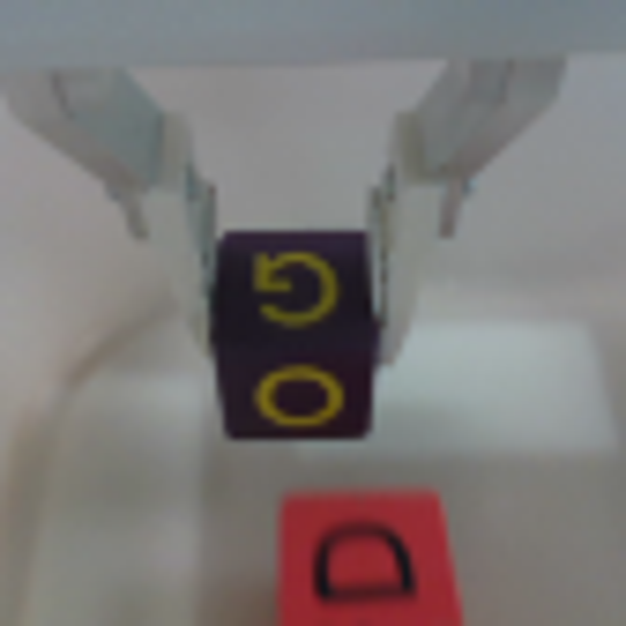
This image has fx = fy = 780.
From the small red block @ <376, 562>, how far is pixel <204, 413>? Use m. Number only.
0.076
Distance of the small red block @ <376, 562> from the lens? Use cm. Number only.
15.5
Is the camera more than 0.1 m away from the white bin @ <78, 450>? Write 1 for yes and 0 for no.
1
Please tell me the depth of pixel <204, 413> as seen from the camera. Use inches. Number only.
8.4
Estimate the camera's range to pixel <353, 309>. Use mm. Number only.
169
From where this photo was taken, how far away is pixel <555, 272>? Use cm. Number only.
23.7
